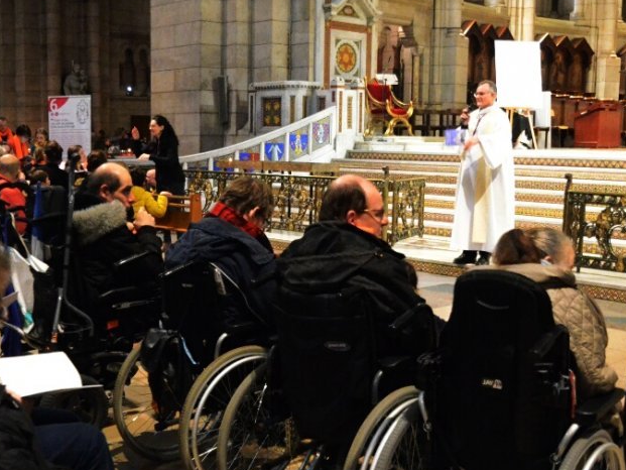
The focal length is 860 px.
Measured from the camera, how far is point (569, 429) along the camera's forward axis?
290 centimetres

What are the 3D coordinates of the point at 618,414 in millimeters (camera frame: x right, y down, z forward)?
(1237, 731, 3560)

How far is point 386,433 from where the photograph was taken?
3.00 metres

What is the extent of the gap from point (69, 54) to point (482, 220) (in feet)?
60.3

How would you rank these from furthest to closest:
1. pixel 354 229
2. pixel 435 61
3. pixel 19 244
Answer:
pixel 435 61 > pixel 19 244 > pixel 354 229

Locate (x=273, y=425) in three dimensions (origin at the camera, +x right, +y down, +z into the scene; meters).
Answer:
(-0.17, 0.83, 3.68)

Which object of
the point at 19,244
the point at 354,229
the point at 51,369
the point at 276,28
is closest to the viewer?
the point at 51,369

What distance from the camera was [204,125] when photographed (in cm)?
1561

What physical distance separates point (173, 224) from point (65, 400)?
16.6 feet

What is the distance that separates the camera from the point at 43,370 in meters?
2.51

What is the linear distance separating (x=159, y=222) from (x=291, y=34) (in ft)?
24.5

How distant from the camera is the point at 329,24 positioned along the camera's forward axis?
15.6 meters

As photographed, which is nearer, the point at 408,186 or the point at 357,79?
the point at 408,186

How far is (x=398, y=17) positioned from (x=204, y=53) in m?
6.93

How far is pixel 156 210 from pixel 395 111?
10.5 m

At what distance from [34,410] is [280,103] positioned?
12945mm

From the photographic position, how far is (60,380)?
8.09 ft

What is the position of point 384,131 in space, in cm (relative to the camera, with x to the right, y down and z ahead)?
(140, -205, 1741)

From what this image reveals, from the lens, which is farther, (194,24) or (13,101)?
(13,101)

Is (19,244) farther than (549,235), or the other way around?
(19,244)

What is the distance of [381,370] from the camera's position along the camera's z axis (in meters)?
3.21

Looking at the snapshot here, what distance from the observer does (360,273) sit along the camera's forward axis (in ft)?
10.6

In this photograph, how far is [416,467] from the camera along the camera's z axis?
10.9 ft
